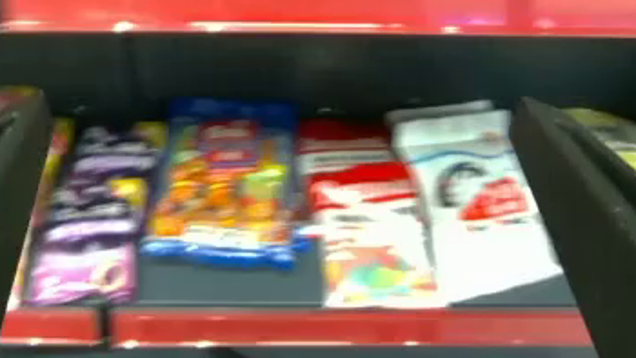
From the camera, point [189, 131] is more distant than point [395, 20] by 38.2 centimetres.
The image puts point [59, 166] at a depth of 70.5 centimetres.
Taking depth into account, point [457, 344] and point [395, 20] are 45.7 centimetres apart.
Measured from the camera, point [478, 322] is 67.4 centimetres away.
Point [311, 297] sits 64.2 centimetres from the camera.
Point [411, 311] and point [59, 166] are 44.5 centimetres apart.
Seen from the camera, point [457, 344] lies at a depth of 69.2 centimetres.
